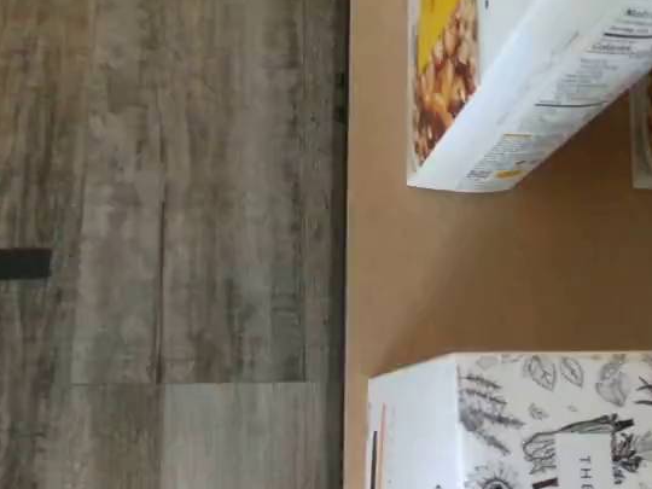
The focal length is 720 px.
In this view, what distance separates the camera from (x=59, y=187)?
0.452 meters

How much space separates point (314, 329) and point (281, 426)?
6.1 centimetres

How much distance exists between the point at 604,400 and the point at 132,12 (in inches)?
15.83

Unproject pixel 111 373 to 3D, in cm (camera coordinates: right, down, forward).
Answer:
(-12.5, 7.5, 42.9)

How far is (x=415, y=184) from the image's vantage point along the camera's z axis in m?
0.389

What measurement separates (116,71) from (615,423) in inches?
15.18

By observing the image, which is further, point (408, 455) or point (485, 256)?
point (485, 256)

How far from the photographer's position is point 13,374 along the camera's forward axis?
1.393 ft

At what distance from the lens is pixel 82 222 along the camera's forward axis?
0.448 metres

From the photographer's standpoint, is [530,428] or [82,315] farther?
[82,315]

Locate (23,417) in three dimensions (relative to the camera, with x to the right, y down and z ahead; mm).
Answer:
(-171, 98, 420)

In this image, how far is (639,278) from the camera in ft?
1.285

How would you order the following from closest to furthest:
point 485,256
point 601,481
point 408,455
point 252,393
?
1. point 601,481
2. point 408,455
3. point 485,256
4. point 252,393

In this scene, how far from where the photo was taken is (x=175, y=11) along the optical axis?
486 millimetres

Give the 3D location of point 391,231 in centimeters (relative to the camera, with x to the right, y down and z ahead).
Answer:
(3.5, -0.7, 38.7)

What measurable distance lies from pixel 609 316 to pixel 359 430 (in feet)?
0.483

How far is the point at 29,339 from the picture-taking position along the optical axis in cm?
43.0

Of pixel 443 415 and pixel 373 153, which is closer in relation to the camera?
pixel 443 415

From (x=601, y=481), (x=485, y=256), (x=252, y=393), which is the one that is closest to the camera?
(x=601, y=481)

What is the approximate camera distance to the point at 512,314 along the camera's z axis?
381 millimetres

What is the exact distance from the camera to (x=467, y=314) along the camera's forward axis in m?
0.380

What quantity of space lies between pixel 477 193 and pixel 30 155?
271 mm

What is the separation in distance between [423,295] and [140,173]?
197 millimetres
